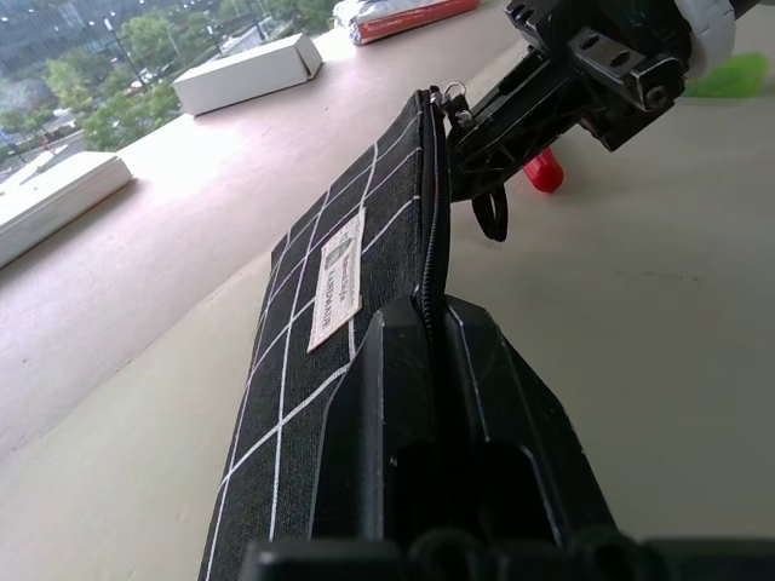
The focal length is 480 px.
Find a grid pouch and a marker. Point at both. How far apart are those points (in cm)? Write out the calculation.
Grid pouch: pixel (350, 260), depth ≈ 15.5 cm
Marker: pixel (544, 172), depth ≈ 22.4 cm
Difference across the image ≈ 9.8 cm
Depth difference = 22.4 - 15.5 = 6.9 cm
Straight-line distance = √(difference across the image² + depth difference²) = √(9.8² + 6.9²) = 12.0 cm
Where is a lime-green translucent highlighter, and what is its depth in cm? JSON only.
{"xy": [733, 80], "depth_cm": 24.3}
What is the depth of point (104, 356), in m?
0.227
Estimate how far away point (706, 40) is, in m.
0.148
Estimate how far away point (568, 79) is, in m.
0.159
